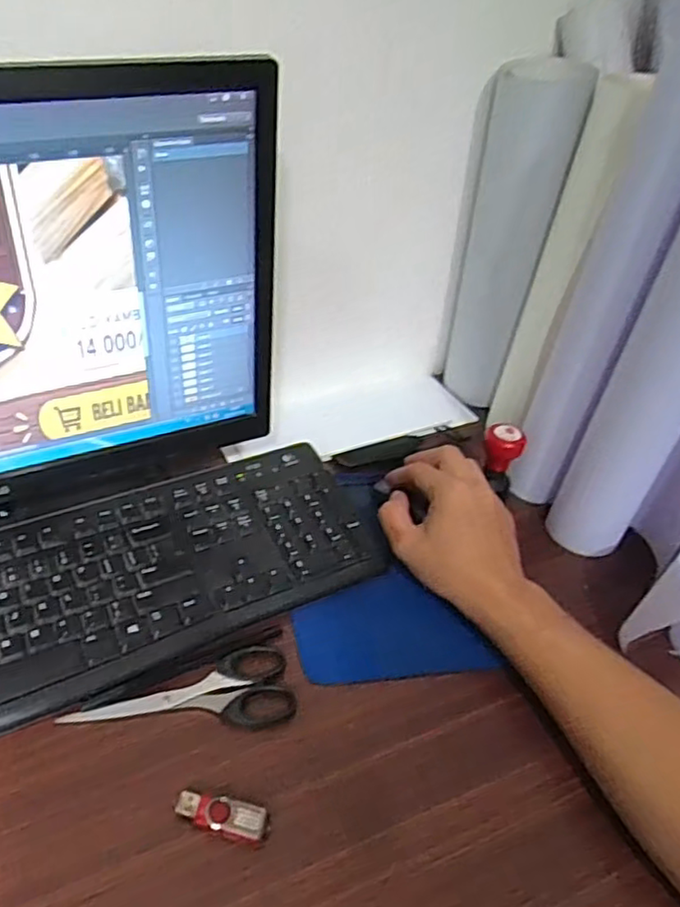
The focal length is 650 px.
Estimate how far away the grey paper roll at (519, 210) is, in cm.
63.6
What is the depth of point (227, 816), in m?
0.377
